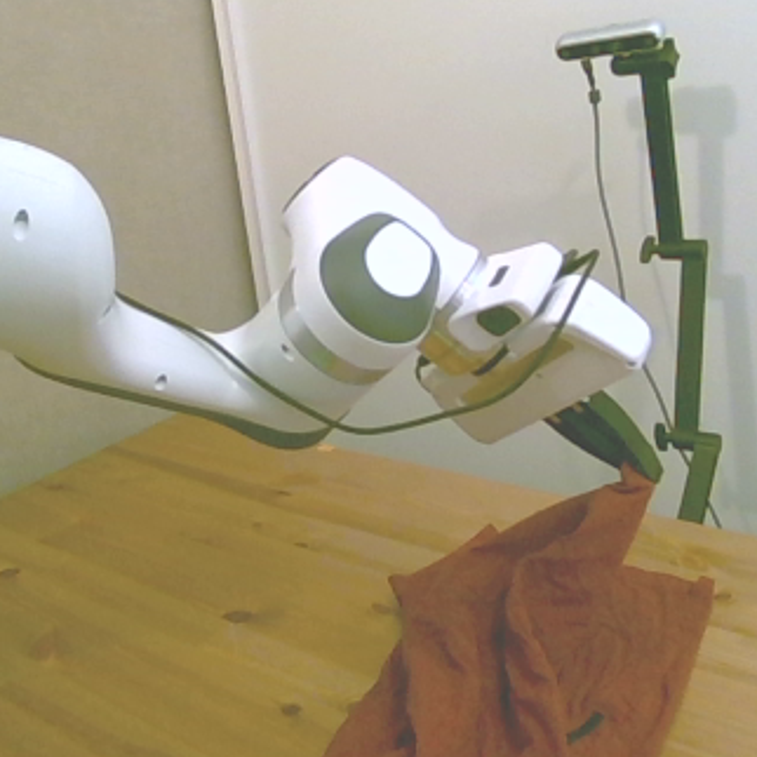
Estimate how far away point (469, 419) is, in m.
0.760
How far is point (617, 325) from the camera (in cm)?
61.7
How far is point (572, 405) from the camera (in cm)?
69.2
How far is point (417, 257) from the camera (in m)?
0.605
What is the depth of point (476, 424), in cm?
75.9
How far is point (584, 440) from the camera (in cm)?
71.4
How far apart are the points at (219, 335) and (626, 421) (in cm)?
31.2
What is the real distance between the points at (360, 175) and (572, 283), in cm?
16.4
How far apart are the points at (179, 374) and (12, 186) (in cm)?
19.4
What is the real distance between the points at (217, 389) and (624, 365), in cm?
27.5
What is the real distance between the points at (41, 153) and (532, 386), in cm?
39.2
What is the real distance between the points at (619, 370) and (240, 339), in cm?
26.1
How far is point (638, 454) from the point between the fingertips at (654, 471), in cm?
3.0
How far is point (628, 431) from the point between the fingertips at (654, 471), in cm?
4.5
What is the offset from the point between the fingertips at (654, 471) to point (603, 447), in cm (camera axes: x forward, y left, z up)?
-0.5, 4.1, 1.9
